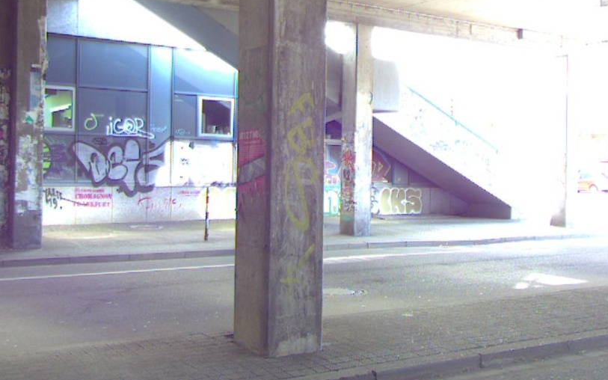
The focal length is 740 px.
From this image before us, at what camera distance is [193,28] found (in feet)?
51.3

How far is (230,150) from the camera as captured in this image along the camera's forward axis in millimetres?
5505

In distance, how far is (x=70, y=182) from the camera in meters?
16.2

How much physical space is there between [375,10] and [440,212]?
6521 mm

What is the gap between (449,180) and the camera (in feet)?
71.1

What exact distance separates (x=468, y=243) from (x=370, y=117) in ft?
18.1

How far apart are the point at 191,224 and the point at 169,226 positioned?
24.7 inches

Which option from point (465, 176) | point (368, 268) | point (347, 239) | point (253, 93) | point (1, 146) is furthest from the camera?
point (465, 176)

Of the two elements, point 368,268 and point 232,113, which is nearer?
point 232,113

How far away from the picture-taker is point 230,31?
5.46 m

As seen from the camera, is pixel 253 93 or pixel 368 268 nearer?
pixel 253 93

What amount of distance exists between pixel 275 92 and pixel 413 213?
1515 centimetres

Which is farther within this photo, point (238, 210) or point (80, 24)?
point (80, 24)

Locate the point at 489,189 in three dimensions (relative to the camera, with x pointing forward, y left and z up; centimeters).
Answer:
(2101, -518, 3)

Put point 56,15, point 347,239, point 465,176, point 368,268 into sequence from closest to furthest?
1. point 368,268
2. point 347,239
3. point 56,15
4. point 465,176

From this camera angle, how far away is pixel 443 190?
22646 millimetres

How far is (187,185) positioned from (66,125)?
326cm

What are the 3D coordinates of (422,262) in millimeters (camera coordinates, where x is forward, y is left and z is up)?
(11230, -1764, -1053)

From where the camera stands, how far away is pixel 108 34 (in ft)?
54.1

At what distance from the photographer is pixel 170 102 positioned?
17.4 meters

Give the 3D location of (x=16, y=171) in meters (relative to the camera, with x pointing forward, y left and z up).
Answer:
(12.02, 4.80, 0.30)

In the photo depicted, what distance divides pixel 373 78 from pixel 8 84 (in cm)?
824

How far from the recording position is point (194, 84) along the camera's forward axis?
1775cm
